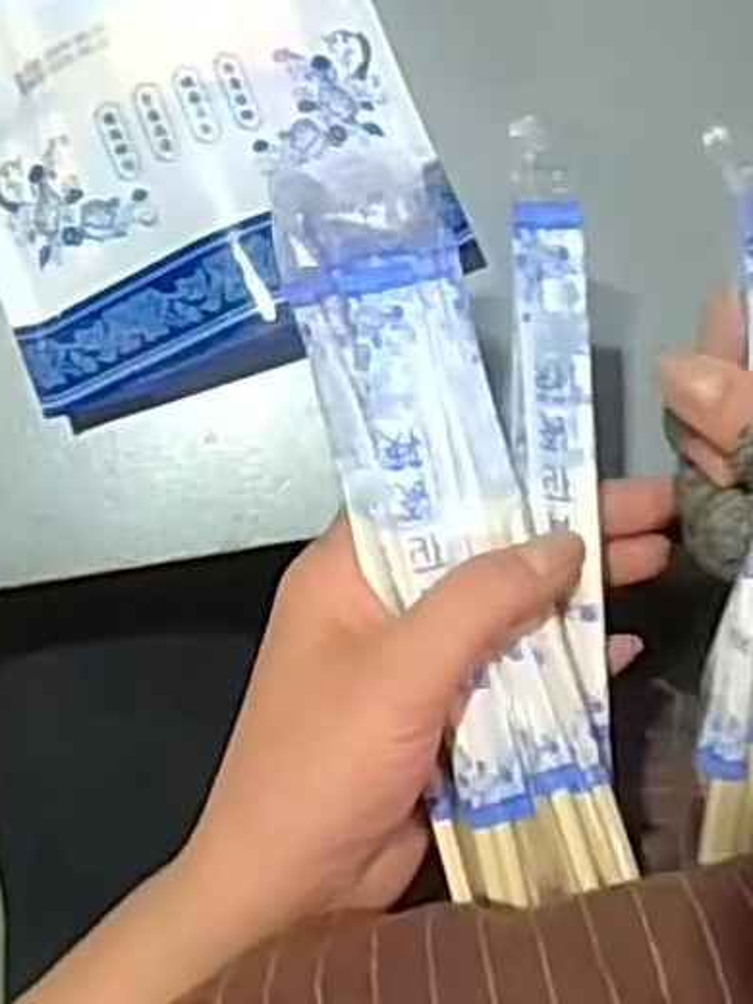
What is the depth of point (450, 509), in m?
0.322
